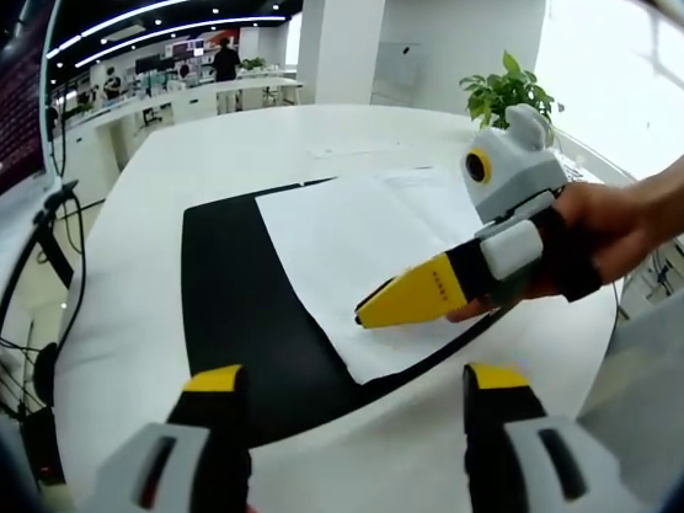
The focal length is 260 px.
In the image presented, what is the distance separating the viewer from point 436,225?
0.32m

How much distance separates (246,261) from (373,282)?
134 mm

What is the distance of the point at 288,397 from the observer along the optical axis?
16.6 cm

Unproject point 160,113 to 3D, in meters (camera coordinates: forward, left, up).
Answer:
(3.718, 3.752, 2.855)

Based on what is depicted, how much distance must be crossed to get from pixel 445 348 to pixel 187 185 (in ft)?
1.49

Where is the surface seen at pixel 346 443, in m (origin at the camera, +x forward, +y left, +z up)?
(0.144, -0.001, -0.128)

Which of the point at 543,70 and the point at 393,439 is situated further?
the point at 543,70

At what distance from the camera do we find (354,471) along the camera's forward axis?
0.13 meters

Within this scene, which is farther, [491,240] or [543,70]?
[543,70]

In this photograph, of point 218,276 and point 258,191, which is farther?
point 258,191

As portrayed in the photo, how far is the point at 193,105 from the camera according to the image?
1629 mm

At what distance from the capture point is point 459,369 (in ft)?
0.62

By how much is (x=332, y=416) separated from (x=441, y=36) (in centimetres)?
342.9

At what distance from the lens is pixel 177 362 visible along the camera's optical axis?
0.17 meters

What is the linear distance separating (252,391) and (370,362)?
0.307 ft

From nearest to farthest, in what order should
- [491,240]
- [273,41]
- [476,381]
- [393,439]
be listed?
[476,381]
[491,240]
[393,439]
[273,41]

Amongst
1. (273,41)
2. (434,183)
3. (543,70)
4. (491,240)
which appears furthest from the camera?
(273,41)

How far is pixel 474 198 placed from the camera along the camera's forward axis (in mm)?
187

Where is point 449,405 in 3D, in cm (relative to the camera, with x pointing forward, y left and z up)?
(16.5, -8.2, -11.7)

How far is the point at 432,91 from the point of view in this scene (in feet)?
8.16

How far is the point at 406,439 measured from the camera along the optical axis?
0.15m

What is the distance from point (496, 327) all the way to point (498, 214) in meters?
0.12

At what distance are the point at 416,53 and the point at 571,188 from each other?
11.222ft
